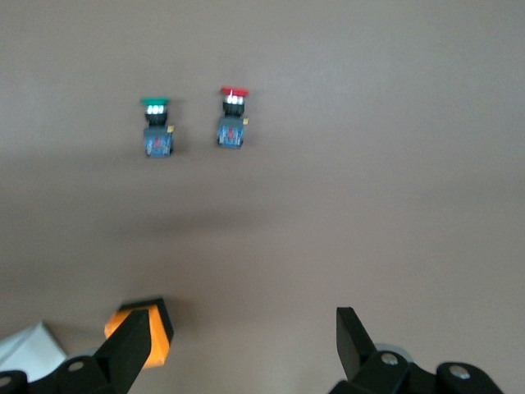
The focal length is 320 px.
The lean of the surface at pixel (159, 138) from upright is 81°.
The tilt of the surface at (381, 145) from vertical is 90°.
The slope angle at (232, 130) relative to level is 7°.
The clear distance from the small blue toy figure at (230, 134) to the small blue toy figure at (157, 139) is 6.1 cm.
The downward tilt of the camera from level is 75°.
